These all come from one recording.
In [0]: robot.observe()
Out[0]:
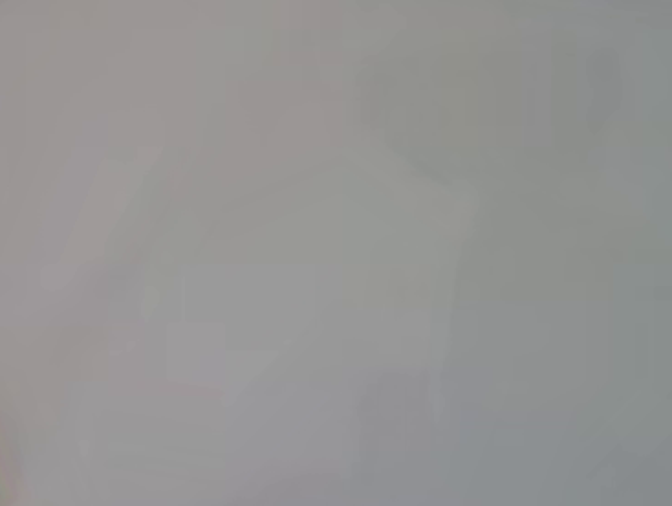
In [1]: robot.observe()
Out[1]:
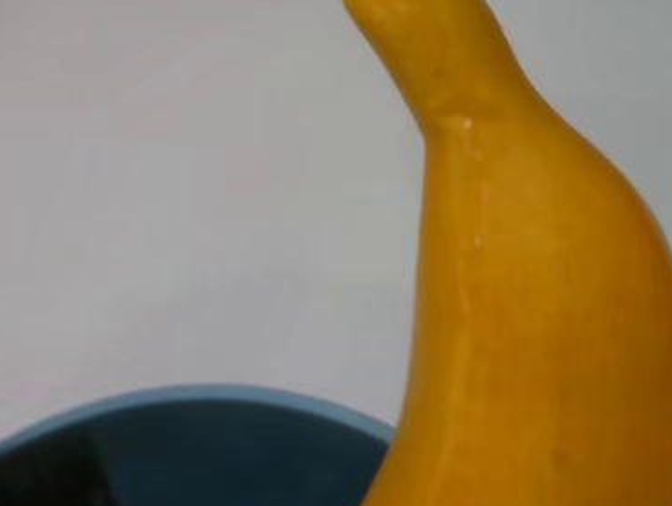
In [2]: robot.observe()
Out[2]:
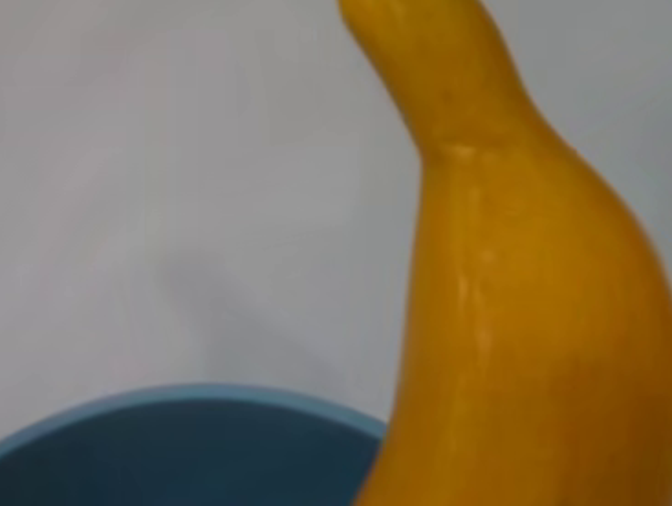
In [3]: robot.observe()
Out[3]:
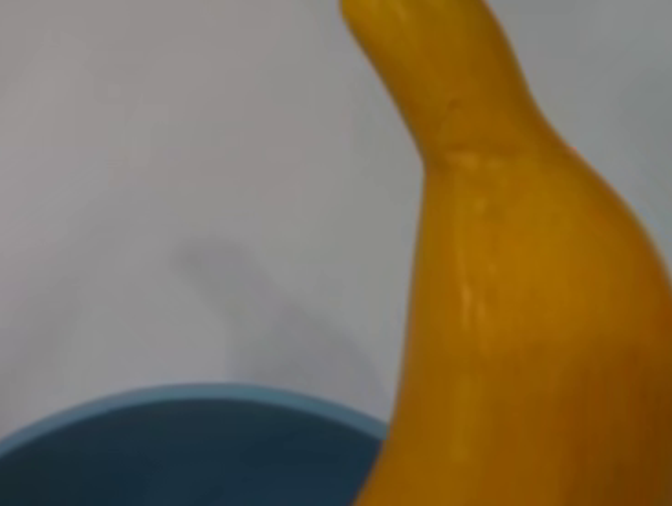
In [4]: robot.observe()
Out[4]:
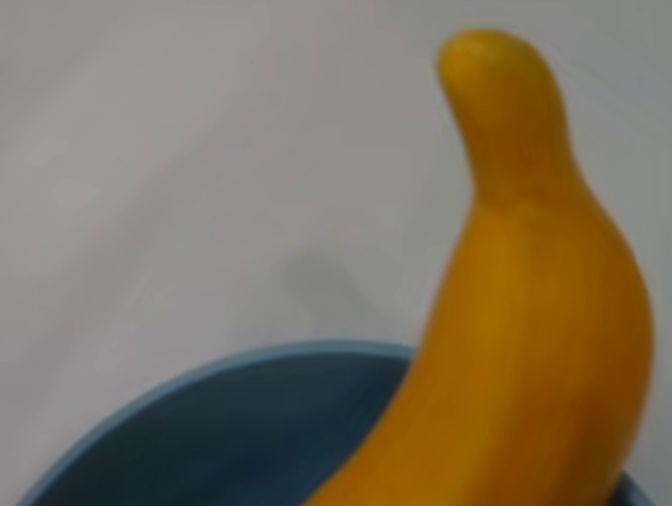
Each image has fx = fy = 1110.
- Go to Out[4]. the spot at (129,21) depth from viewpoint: 369mm
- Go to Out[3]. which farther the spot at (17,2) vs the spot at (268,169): the spot at (17,2)
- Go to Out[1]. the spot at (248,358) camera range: 378mm
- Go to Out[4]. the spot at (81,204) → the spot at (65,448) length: 77mm
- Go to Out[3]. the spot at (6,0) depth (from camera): 339mm
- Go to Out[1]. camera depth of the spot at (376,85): 440mm
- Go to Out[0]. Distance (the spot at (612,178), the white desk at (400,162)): 79mm
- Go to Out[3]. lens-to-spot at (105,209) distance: 298mm
